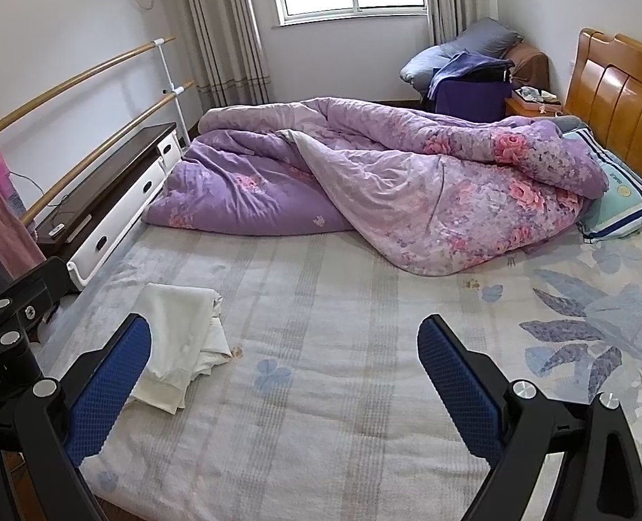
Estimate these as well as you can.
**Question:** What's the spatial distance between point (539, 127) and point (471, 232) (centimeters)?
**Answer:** 42.3 cm

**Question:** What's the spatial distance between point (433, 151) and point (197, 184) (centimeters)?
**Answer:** 84.8 cm

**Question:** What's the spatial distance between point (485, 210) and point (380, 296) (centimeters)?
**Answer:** 37.9 cm

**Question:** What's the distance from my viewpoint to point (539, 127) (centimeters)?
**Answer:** 85.2 cm

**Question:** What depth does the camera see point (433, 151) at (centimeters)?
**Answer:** 108.6 cm

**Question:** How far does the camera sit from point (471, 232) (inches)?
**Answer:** 34.1 in

